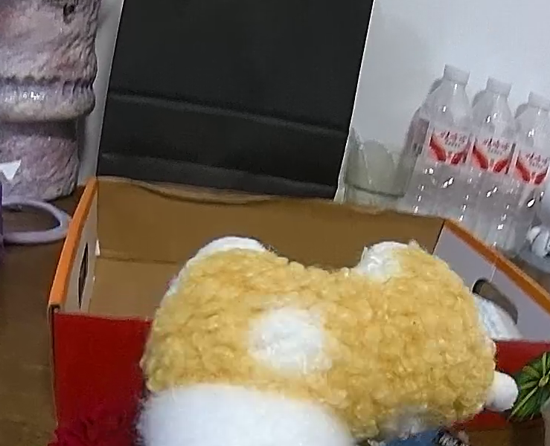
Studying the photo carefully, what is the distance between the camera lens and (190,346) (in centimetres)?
12.7

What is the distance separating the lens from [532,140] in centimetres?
67.1

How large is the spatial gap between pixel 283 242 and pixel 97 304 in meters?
0.18

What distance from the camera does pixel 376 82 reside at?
2.235 ft

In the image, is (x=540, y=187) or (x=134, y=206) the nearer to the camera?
(x=134, y=206)

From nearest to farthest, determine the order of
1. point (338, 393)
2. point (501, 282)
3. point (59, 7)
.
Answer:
point (338, 393)
point (501, 282)
point (59, 7)

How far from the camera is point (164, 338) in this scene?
132 mm

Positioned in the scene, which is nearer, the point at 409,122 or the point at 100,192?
the point at 100,192

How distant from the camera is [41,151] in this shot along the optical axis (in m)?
0.56

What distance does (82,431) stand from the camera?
0.22 meters

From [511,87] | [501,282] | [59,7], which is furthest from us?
[511,87]

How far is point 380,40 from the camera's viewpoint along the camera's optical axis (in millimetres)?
663

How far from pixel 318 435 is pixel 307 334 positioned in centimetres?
2.5

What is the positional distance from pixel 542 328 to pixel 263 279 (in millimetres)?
308

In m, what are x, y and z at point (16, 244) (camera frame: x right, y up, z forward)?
(-0.231, -0.013, 0.461)

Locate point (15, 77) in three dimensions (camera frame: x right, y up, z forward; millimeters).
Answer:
(-262, 157, 514)

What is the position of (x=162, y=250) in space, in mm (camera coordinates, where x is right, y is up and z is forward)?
(-96, -22, 470)

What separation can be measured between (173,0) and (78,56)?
114 millimetres

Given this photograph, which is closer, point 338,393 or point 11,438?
point 338,393

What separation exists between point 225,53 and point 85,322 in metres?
0.39

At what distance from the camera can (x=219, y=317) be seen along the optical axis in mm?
130

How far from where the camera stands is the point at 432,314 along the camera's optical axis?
14.2 centimetres

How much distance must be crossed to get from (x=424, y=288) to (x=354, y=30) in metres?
0.45
